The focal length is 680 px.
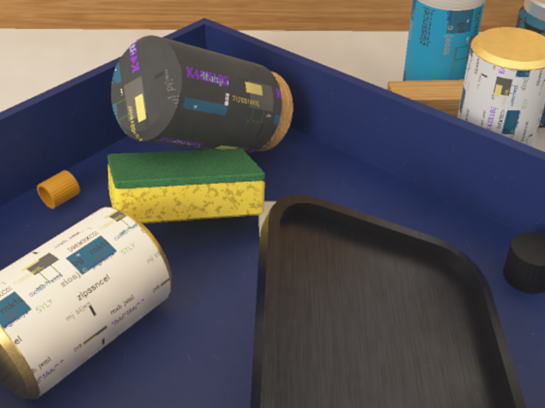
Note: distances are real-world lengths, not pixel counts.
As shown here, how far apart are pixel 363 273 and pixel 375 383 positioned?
8.2 cm

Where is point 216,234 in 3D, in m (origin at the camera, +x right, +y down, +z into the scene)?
(-0.043, 0.024, 0.534)

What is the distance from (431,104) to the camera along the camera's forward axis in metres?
0.598

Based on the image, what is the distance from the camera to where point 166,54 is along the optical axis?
1.618 feet

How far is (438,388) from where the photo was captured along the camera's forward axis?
0.376m

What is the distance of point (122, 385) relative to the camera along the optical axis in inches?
16.88

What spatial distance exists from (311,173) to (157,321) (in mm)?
198

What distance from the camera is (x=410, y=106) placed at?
1.773 feet

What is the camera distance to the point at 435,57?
2.018ft

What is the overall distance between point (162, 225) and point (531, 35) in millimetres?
328

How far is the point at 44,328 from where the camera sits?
1.268 feet

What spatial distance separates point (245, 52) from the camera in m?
0.638

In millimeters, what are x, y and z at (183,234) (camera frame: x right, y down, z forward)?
(-69, 24, 535)

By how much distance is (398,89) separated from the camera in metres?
0.608

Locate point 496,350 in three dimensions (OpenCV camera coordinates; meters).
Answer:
(0.135, 0.088, 0.406)
